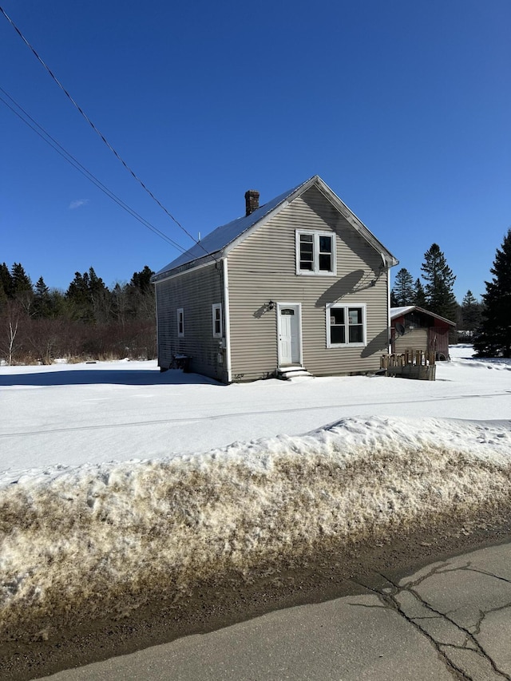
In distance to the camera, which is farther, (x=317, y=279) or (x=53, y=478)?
(x=317, y=279)

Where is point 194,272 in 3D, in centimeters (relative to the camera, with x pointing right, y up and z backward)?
(-245, 272, -1723)

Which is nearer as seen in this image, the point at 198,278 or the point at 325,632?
the point at 325,632

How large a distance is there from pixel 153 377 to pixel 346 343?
7866 millimetres

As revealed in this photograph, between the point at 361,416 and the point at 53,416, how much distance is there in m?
6.26

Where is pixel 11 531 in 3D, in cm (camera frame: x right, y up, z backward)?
(-223, -174, -392)

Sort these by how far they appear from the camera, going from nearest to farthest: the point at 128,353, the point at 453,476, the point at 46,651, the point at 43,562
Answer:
1. the point at 46,651
2. the point at 43,562
3. the point at 453,476
4. the point at 128,353

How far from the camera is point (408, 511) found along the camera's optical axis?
492 centimetres

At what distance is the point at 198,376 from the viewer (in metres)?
16.5

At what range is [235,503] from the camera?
466 centimetres

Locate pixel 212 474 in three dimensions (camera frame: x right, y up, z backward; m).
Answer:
(-0.50, -1.59, -5.07)

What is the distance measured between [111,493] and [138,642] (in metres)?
1.80

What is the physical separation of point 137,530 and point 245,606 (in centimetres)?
135

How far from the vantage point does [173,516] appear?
4.39 metres

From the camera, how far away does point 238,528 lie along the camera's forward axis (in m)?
4.35

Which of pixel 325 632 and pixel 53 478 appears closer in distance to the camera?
pixel 325 632

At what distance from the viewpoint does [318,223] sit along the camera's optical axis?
16281 mm

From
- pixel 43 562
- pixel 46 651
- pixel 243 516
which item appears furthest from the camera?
pixel 243 516

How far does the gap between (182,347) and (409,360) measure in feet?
32.3

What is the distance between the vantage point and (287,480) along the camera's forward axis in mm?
5133

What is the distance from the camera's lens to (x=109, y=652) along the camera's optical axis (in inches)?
112

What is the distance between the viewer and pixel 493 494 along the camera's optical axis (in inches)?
213

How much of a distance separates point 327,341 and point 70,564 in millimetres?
13723
